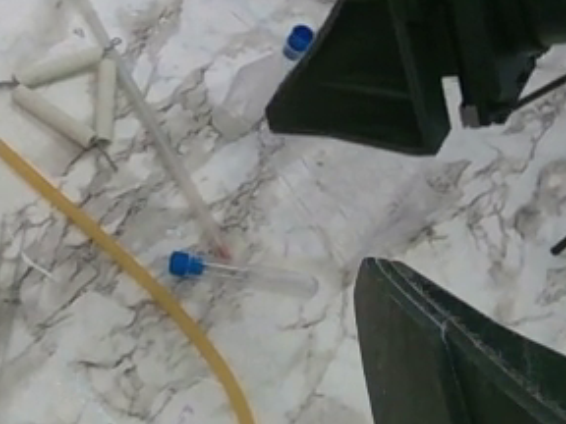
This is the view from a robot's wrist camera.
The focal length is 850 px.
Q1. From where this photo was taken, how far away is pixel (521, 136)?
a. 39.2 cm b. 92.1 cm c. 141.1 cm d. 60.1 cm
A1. d

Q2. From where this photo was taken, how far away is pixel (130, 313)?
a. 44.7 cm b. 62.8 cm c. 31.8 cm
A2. a

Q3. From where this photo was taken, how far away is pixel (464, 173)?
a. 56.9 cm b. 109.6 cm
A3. a

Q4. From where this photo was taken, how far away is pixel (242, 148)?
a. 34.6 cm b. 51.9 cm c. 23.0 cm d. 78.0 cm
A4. b

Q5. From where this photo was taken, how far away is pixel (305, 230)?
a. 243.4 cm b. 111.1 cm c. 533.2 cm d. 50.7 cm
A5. d

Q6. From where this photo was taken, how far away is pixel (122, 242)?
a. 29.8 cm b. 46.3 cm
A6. b

